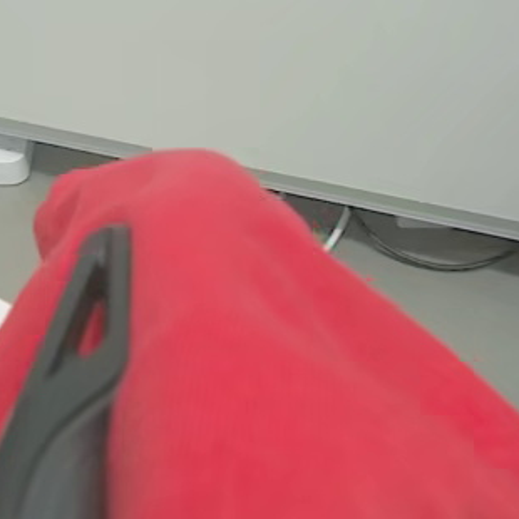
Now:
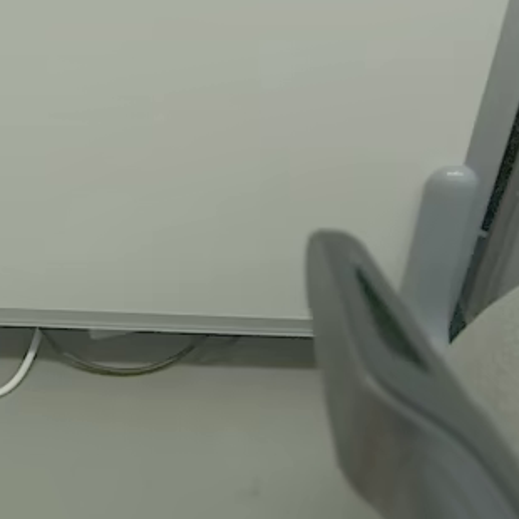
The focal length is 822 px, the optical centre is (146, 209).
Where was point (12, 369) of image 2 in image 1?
[320, 240]
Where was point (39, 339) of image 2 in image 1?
[347, 217]
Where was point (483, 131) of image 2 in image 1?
out of view
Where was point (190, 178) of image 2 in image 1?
out of view
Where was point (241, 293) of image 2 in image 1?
out of view
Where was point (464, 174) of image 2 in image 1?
out of view
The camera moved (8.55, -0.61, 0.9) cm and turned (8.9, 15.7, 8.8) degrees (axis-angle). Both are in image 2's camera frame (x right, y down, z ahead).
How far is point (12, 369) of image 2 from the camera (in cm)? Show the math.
Match in image 1: (320, 240)
Lens distortion: small
Corrected for the turn = (320, 240) rotated by (-8.9, -15.7, -8.8) degrees = (106, 358)
Disparity in x = 106 - 12 = 94 px
Pixels from centre = 106 - 146 = -40 px
Depth = (focal length * move right - pixels from centre * move ahead) / disparity = (822 * 8.55 - (-40) * 0.9) / 94 = (7028.1 - (-36)) / 94 = 7064.1 / 94 = 75.2 cm
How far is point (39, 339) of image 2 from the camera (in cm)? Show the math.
Match in image 1: (347, 217)
Lens distortion: small
Corrected for the turn = (347, 217) rotated by (-8.9, -15.7, -8.8) degrees = (128, 331)
Disparity in x = 128 - 39 = 89 px
Pixels from centre = 128 - 146 = -18 px
Depth = (focal length * move right - pixels from centre * move ahead) / disparity = (822 * 8.55 - (-18) * 0.9) / 89 = (7028.1 - (-16.2)) / 89 = 7044.3 / 89 = 79.1 cm
